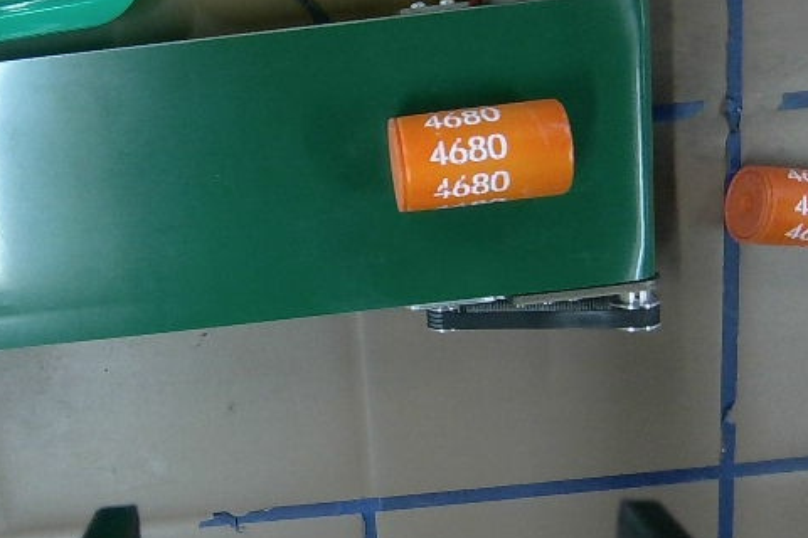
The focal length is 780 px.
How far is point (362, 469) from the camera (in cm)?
51.3
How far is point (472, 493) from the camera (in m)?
0.517
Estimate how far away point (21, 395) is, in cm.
49.9
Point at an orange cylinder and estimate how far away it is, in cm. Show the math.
Pixel: (494, 153)
Edge pixels: (391, 165), (573, 144)
Size in the image = √((573 - 391)² + (165 - 144)²) = 183 px
Physical size ≈ 8.7 cm
Distance from the camera = focal length × physical size / size in the image = 780 × 8.7 / 183 = 37.1 cm
